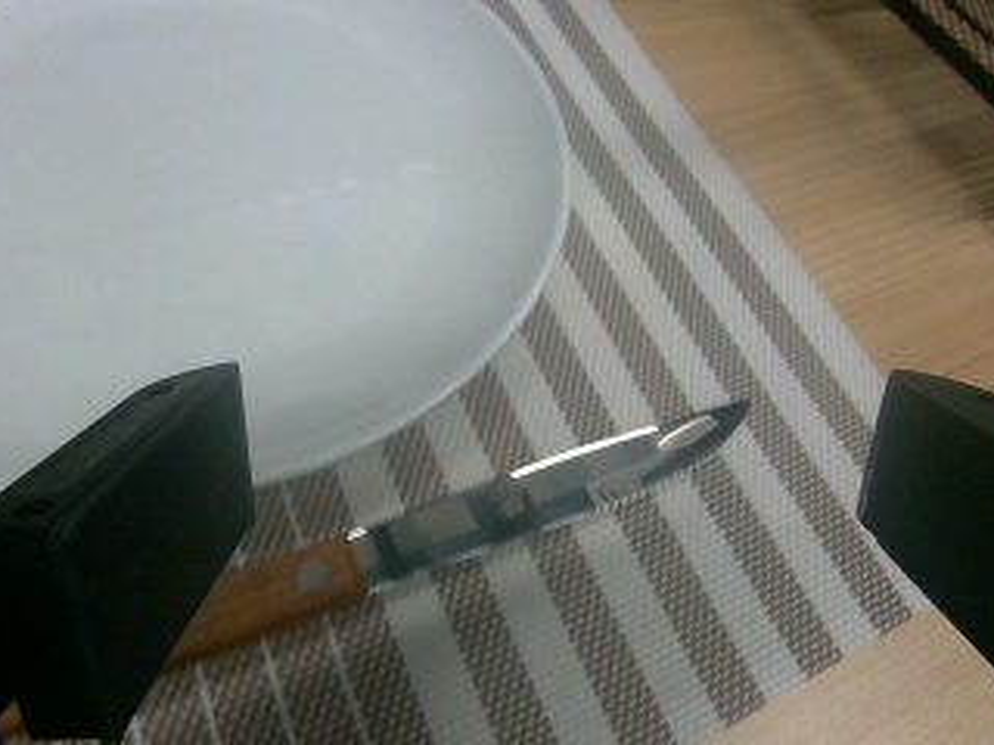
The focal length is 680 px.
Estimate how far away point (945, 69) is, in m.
0.27
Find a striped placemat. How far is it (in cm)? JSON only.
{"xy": [622, 631], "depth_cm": 14.7}
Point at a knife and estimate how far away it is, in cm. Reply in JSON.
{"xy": [268, 597], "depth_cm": 12.9}
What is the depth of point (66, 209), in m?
0.18
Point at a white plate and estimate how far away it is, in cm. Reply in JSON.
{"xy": [166, 187], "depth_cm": 18.3}
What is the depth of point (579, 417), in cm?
17.0
